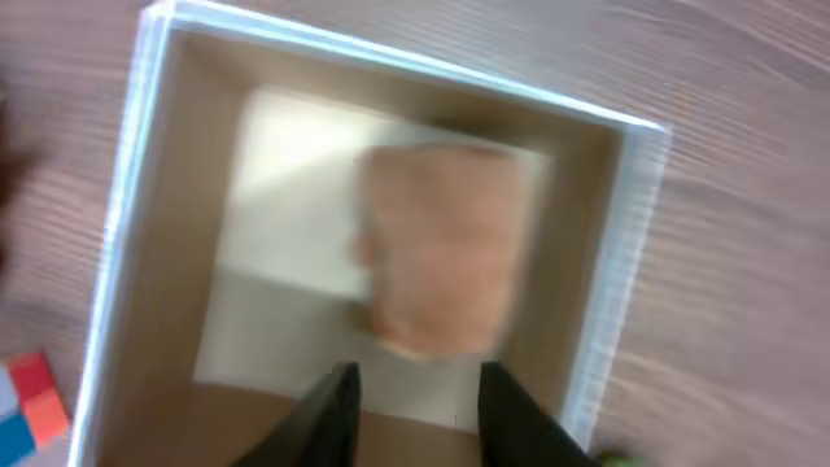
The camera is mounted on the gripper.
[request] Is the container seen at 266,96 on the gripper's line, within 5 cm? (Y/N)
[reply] N
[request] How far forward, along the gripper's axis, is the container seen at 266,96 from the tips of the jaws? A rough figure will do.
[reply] 0.18 m
